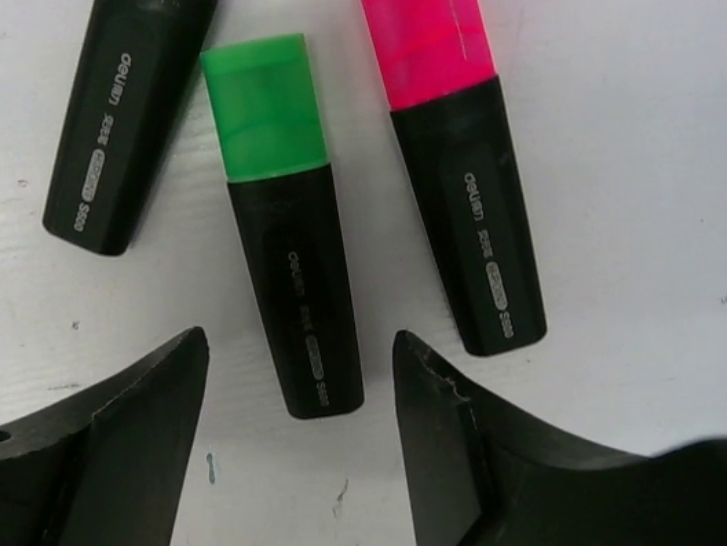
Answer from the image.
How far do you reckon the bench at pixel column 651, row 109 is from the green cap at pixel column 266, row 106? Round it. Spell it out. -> Ten centimetres
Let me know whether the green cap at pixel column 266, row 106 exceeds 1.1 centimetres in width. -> Yes
